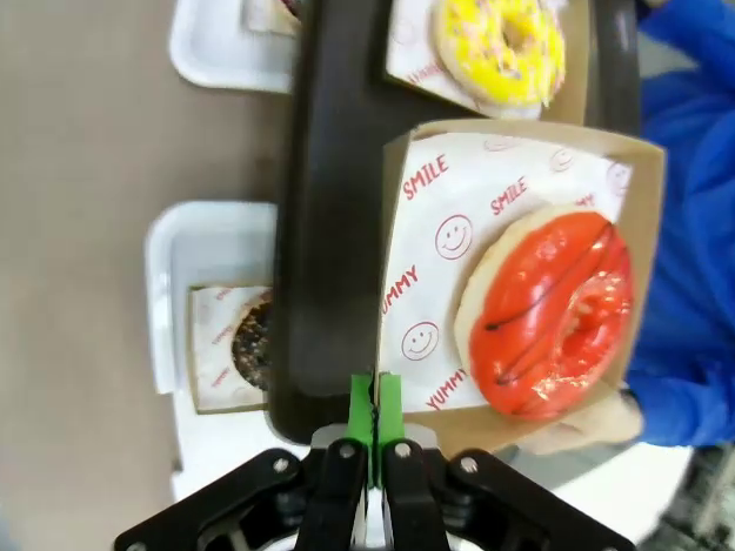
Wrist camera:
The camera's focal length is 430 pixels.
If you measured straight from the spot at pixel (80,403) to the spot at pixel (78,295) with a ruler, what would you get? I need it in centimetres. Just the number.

11.6

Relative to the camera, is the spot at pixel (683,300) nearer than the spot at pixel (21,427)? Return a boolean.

False

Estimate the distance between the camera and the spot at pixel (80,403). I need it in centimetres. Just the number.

35.4

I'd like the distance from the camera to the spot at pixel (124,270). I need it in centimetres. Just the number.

35.6

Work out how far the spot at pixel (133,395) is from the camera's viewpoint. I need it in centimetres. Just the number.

37.8

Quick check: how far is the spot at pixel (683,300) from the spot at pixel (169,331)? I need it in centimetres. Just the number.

60.3

